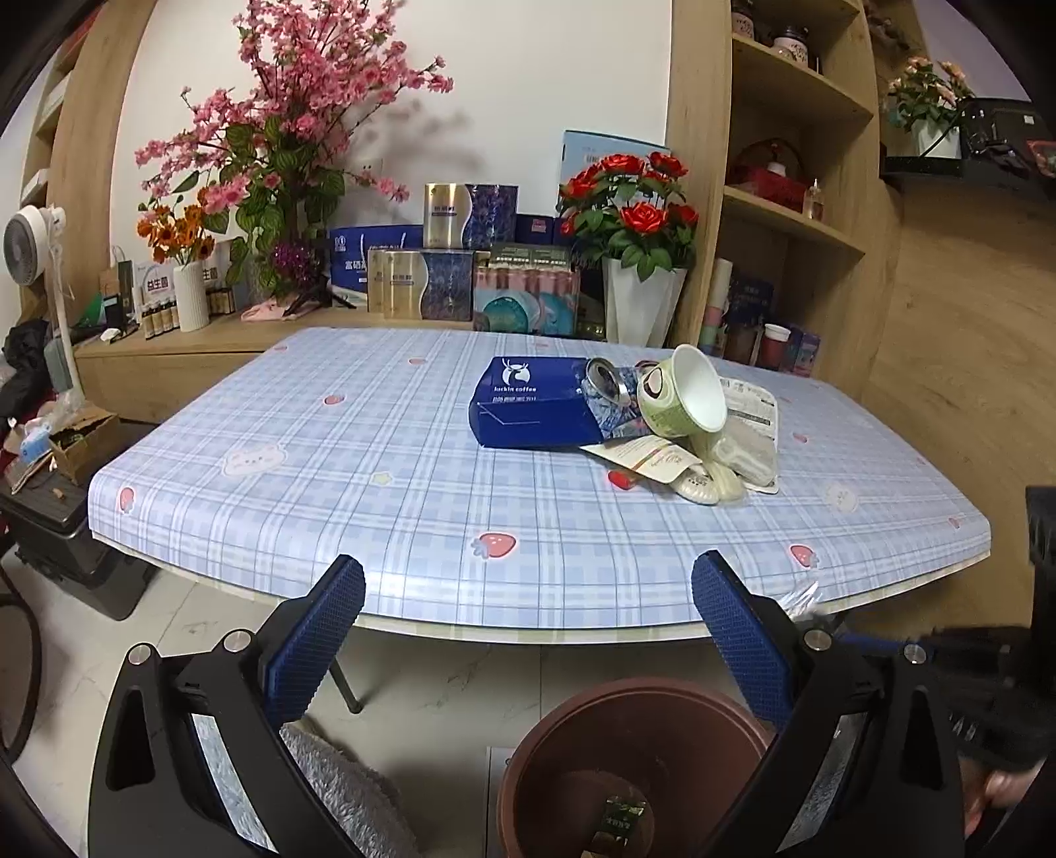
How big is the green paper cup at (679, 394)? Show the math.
Actual size ≈ 7.1 cm
Edge pixels: (668, 357), (692, 434)
Size in the image = √((692 − 668)² + (434 − 357)²) = 81 px
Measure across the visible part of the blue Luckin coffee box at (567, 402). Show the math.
Actual size ≈ 15.0 cm
Edge pixels: (470, 402), (637, 402)
Size in the image = 637 − 470 = 167 px
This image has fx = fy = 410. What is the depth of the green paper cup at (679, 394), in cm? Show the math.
Depth = focal length × actual size / size in the image = 410 × 7.1 / 81 = 35.9 cm
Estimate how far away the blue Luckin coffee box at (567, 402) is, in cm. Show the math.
Depth = focal length × actual size / size in the image = 410 × 15.0 / 167 = 36.8 cm
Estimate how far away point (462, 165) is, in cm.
89.7
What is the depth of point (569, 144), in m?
0.795
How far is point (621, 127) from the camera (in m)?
0.826
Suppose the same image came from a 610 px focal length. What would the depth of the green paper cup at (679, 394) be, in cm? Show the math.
Depth = focal length × actual size / size in the image = 610 × 7.1 / 81 = 53.5 cm
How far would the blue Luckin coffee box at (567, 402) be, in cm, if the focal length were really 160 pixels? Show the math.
Depth = focal length × actual size / size in the image = 160 × 15.0 / 167 = 14.4 cm
